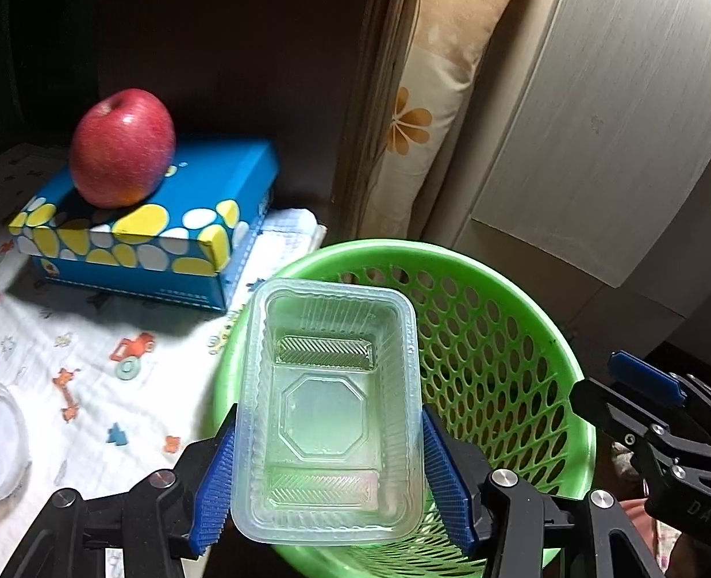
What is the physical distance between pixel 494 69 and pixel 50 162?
80.2cm

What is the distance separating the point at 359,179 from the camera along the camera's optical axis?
38.2 centimetres

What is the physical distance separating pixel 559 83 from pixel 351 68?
34.0 cm

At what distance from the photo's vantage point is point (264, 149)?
290 millimetres

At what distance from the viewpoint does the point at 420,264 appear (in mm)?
299

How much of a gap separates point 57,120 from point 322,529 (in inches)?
30.62

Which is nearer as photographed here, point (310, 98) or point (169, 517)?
point (169, 517)

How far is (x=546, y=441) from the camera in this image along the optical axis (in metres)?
0.242

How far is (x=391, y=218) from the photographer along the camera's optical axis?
2.432 ft

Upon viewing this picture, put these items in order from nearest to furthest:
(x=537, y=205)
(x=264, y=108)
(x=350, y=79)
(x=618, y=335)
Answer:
(x=350, y=79)
(x=264, y=108)
(x=537, y=205)
(x=618, y=335)

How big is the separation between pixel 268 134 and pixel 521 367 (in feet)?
1.046

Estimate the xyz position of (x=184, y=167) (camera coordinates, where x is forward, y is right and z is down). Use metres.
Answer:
(0.261, -0.141, -0.106)

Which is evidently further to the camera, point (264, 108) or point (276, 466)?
point (264, 108)

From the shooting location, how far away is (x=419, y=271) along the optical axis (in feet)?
0.995

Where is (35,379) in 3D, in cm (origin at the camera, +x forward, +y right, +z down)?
(19.8, -26.7, 6.8)

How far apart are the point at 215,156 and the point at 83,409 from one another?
9.22 inches

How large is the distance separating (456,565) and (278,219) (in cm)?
34.1

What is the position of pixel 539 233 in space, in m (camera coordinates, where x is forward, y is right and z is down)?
(0.571, 0.330, -0.104)

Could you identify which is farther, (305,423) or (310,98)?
(310,98)

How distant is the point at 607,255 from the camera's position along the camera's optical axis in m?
0.545

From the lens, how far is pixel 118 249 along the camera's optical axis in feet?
0.694

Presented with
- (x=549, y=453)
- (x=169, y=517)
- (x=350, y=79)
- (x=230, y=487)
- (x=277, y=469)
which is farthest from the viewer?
(x=350, y=79)

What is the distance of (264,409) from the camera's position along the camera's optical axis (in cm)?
11.3
